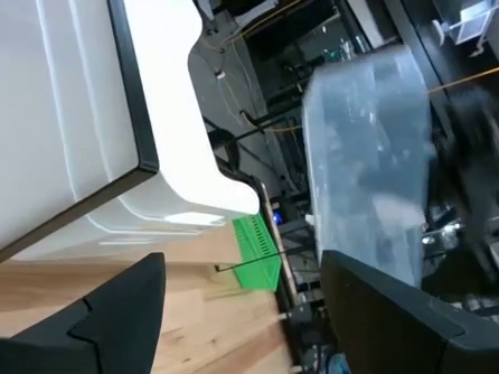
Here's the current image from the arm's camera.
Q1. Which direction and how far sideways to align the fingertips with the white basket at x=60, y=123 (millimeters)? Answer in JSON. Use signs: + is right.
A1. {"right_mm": -81}

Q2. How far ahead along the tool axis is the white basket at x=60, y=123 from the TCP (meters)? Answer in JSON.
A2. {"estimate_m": 0.078}

